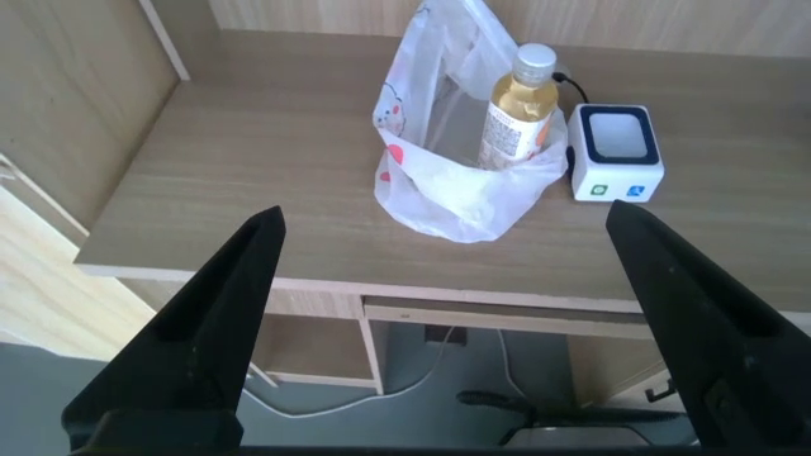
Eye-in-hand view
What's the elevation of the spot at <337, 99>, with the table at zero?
0.0 centimeters
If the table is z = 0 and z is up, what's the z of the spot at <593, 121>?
6.3 centimeters
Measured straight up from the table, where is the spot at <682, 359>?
31.0 centimeters
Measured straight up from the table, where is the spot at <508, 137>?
9.4 centimeters
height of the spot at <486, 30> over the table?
9.5 centimeters
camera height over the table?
40.3 centimeters
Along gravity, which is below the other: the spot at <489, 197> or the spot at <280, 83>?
the spot at <280, 83>
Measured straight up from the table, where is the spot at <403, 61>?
9.5 centimeters
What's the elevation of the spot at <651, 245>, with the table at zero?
31.4 centimeters
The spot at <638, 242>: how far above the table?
31.0 centimeters
